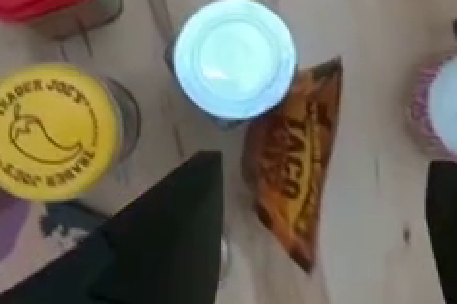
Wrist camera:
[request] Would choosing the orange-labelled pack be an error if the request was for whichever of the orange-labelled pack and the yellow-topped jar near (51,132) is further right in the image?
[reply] No
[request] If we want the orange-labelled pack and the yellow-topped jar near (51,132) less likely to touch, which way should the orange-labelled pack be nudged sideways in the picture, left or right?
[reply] Right
